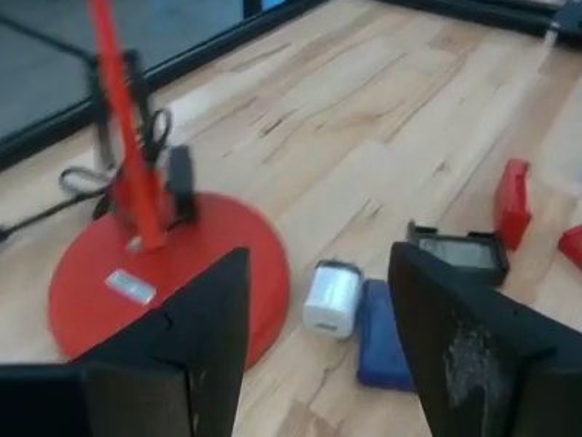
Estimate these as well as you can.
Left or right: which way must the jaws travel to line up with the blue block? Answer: right
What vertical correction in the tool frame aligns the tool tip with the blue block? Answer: down by 0.120 metres
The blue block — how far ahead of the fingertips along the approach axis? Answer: approx. 0.103 metres
